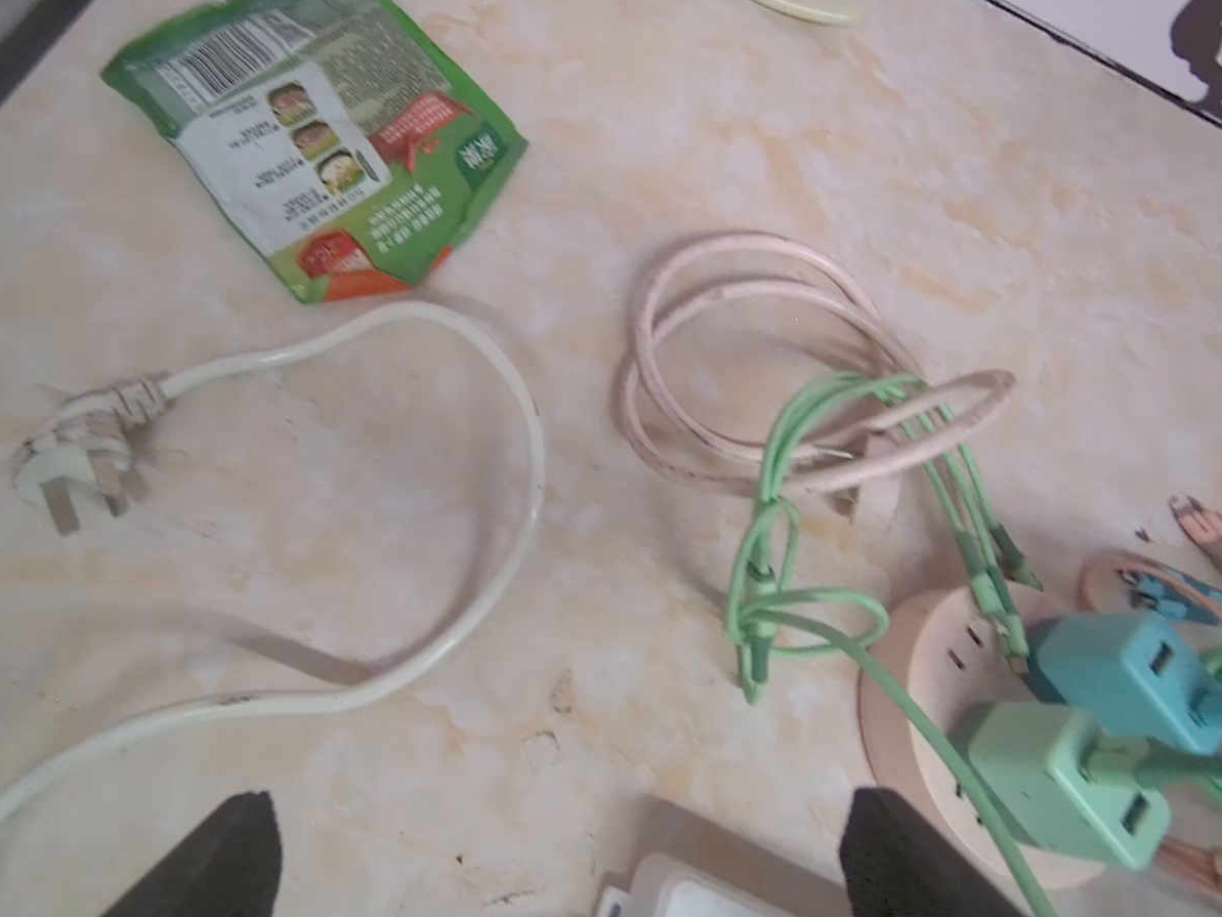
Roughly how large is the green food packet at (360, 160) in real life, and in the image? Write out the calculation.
Real size: about 14.0 cm
Edges: (220, 3), (444, 255)
Size in pixels = sqrt((444 - 220)^2 + (255 - 3)^2) = 337 px
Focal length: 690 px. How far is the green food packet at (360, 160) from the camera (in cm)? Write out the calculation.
Distance = focal length * real size / size in pixels = 690 * 14.0 / 337 = 28.7 cm
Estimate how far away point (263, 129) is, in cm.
28.7
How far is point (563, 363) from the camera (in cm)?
29.2
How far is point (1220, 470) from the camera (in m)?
0.354
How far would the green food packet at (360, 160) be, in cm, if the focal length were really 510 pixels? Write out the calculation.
Distance = focal length * real size / size in pixels = 510 * 14.0 / 337 = 21.2 cm
